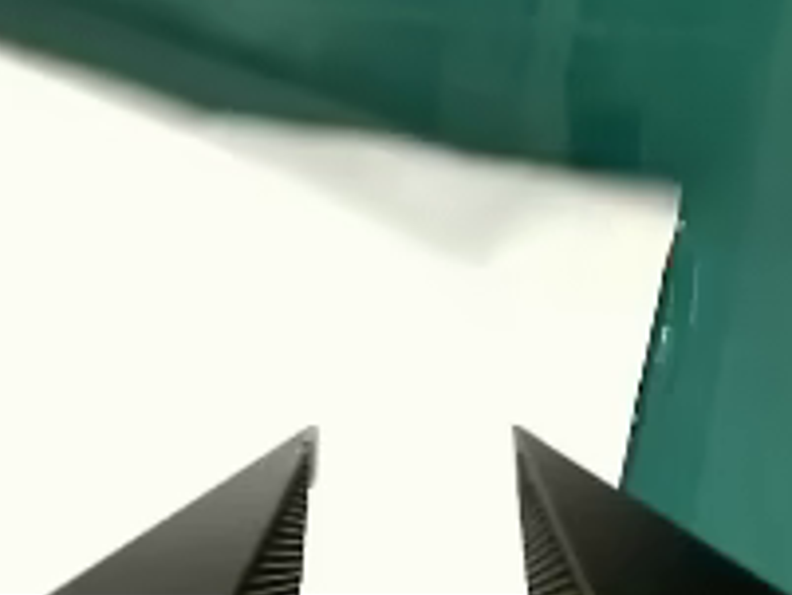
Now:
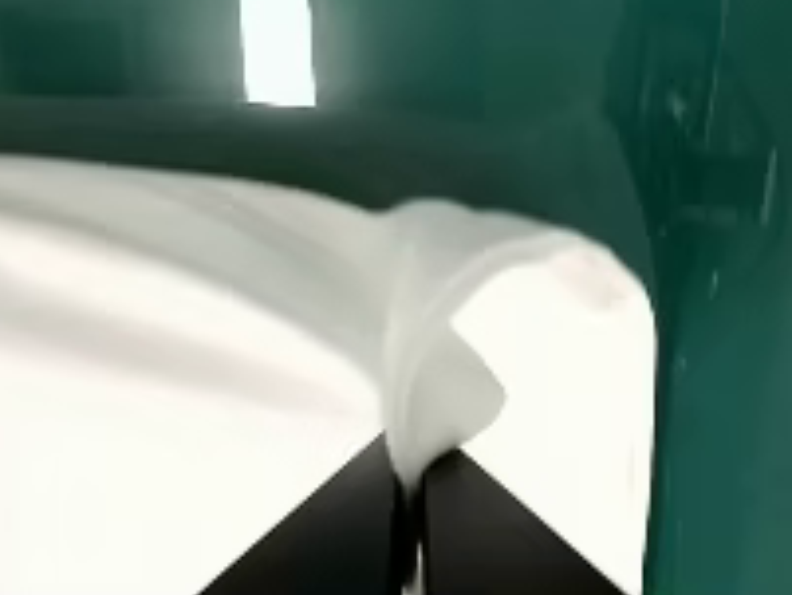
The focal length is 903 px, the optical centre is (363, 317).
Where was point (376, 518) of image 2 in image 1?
on the gripper
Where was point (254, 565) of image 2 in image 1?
on the gripper
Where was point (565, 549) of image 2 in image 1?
on the gripper
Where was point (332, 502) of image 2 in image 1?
on the gripper
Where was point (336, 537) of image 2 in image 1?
on the gripper
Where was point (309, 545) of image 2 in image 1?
on the gripper
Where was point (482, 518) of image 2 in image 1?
on the gripper
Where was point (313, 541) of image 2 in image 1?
on the gripper
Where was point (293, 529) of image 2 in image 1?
on the gripper
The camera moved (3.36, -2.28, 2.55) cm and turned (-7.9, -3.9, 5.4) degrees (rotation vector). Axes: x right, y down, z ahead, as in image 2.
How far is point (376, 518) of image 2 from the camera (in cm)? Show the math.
Match in image 1: it moves with the camera, so can't triangulate
Depth ≈ 12.4 cm
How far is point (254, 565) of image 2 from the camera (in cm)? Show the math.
Match in image 1: it moves with the camera, so can't triangulate
Depth ≈ 10.9 cm
